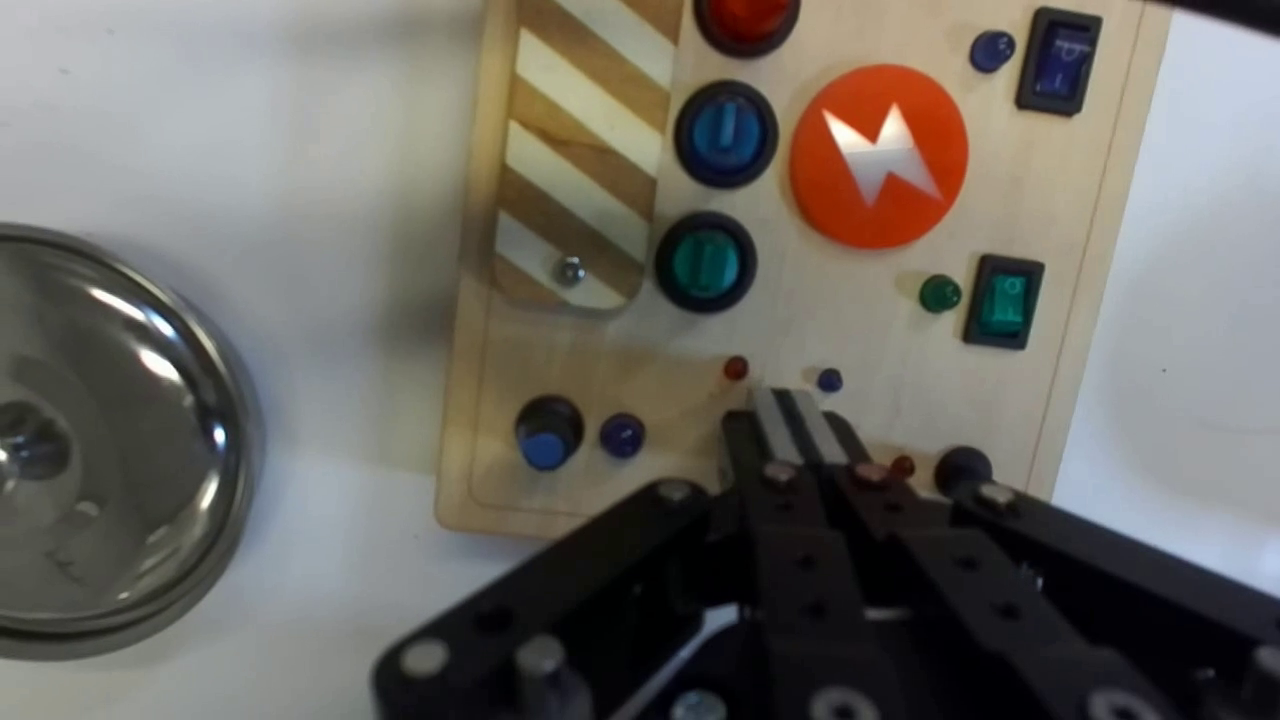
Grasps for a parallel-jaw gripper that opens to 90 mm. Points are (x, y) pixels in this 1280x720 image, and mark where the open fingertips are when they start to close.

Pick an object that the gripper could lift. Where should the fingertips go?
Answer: [[471, 419], [631, 438]]

